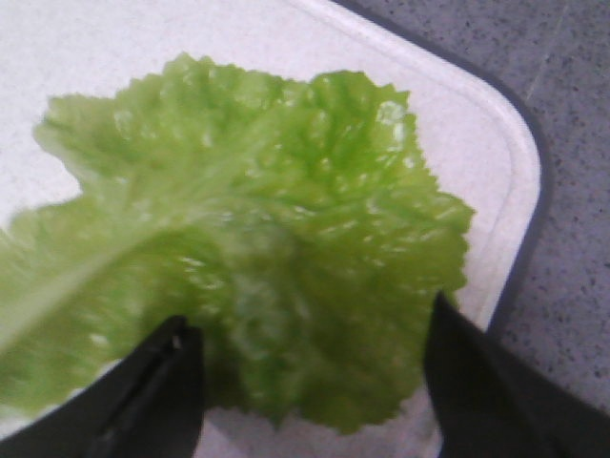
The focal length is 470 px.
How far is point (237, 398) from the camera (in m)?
0.121
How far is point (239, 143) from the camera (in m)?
0.140
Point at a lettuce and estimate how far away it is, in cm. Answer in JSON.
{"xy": [248, 248], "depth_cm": 12.0}
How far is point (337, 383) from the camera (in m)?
0.119
